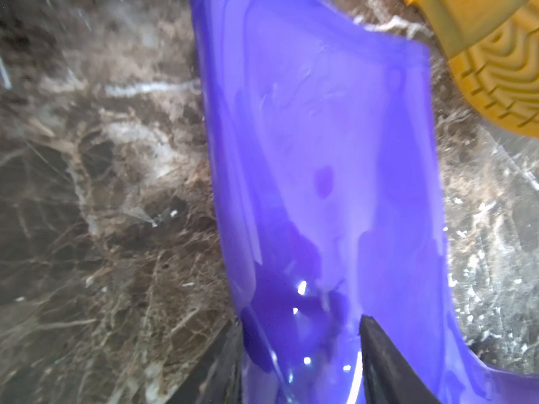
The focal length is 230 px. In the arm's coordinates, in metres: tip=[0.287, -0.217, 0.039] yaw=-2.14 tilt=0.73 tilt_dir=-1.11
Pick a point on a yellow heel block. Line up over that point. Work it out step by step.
Yellow heel block: at (537, 55)
Going straight down, the gripper lands at: (275, 307)
Gap right in the picture ≈ 0.180 m
Gap up in the picture ≈ 0.159 m
Picture right, in the arm's axes = (cos(yaw), sin(yaw)) = (cos(-2.14), sin(-2.14)) = (-0.539, -0.842)
Picture up, in the arm's axes = (-sin(yaw), cos(yaw)) = (0.842, -0.539)
Move = gap right × picture right + gap up × picture up = 0.180 × (-0.539, -0.842) + 0.159 × (0.842, -0.539) = (0.037, -0.237) m
Goal = tip + move = (0.287, -0.217) + (0.037, -0.237) = (0.324, -0.454) m
Distance to move = √(0.037² + (-0.237)²) = 0.240 m
Lined up before the move (within 0.02 m)? 0.240 ≥ 0.02, so no
